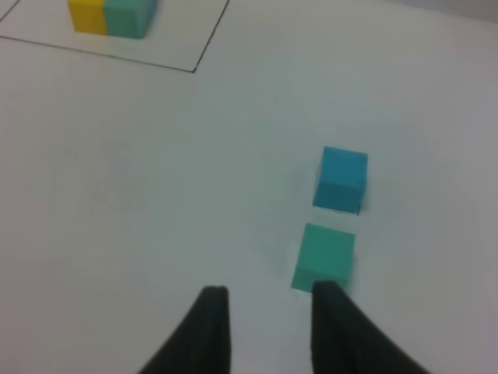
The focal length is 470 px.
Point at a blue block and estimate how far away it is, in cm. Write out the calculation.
Location: (341, 185)
Endpoints: (336, 209), (347, 150)
Size in the image = √((347 − 336)² + (209 − 150)²) = 60 px
Actual size ≈ 5.4 cm
Distance = focal length × actual size ÷ size in the image = 470 × 5.4 ÷ 60 = 42.3 cm
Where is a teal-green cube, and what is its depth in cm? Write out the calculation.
Location: (327, 248)
Endpoints: (299, 255), (352, 268)
Size in the image = √((352 − 299)² + (268 − 255)²) = 55 px
Actual size ≈ 4.0 cm
Distance = focal length × actual size ÷ size in the image = 470 × 4.0 ÷ 55 = 34.2 cm
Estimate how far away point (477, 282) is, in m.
0.397
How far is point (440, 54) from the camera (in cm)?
59.1
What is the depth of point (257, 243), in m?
0.403
